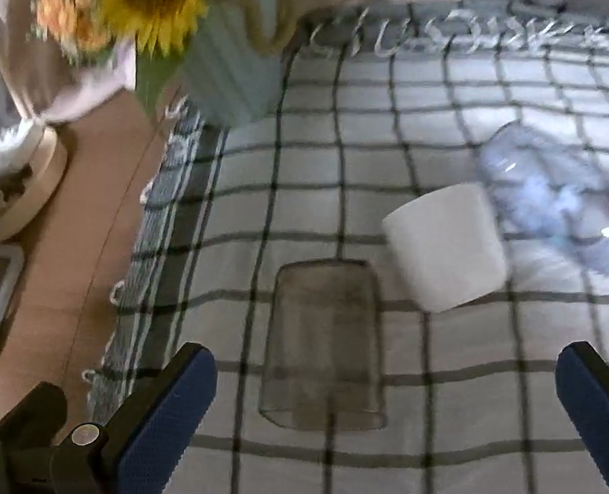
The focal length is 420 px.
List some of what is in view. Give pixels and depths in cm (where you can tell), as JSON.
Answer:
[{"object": "smoky clear cup", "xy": [323, 344]}, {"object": "sunflower vase", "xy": [224, 60], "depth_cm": 34.4}, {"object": "bluish clear cup", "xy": [555, 195]}]

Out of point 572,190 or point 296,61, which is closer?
point 572,190

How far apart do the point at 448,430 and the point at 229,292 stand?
0.590ft

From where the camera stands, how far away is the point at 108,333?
318 millimetres

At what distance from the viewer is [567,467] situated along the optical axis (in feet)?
0.611

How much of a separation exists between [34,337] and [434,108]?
44.9 cm

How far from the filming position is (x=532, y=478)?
190mm

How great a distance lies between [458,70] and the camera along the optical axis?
404mm

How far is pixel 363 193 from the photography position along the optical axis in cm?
33.4

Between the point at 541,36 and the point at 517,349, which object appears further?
the point at 541,36

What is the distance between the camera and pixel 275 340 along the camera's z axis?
279mm

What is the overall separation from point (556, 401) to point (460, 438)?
0.213ft

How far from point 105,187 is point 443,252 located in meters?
0.370

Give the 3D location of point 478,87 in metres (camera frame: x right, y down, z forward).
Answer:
(0.175, -0.166, 0.381)

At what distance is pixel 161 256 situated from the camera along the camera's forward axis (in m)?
0.343

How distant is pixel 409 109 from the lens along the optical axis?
0.381 meters

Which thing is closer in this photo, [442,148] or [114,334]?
[114,334]

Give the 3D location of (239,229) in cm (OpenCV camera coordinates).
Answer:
(-5.4, -1.4, 34.0)
